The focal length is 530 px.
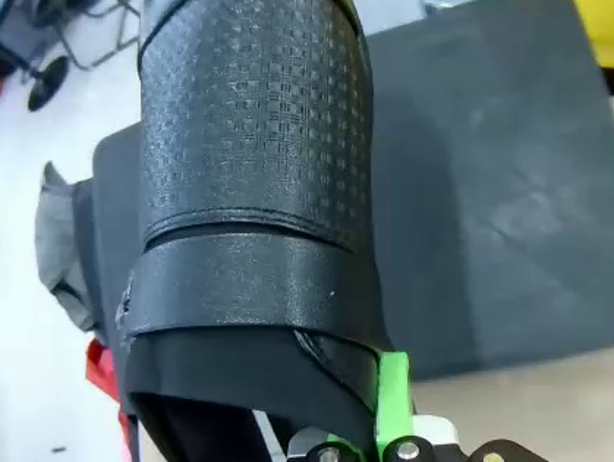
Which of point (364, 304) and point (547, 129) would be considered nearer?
point (364, 304)

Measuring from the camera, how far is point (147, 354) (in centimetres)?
10.9

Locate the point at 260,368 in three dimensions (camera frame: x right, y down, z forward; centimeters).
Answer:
(-1.0, 2.7, 10.5)

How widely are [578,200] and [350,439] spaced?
0.268m

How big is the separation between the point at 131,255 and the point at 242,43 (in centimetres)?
36.1

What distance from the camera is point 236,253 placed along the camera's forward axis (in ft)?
0.362

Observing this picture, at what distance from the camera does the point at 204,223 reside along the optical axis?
0.114m

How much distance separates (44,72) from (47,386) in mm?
1648

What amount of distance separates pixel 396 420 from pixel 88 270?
863mm

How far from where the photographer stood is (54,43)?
2.597m

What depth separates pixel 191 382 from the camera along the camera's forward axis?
0.104 meters

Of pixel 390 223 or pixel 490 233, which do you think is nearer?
pixel 490 233

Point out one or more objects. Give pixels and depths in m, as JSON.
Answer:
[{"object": "black stand", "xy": [513, 203], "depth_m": 0.328}, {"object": "black dress shoe", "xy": [257, 128], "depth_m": 0.120}]

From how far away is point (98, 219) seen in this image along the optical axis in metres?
0.477

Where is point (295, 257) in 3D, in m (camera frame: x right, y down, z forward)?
(-0.003, 0.006, 0.112)

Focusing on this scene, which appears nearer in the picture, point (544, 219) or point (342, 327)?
point (342, 327)

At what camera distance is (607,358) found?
33.8 centimetres

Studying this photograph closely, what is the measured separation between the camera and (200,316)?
0.106 m
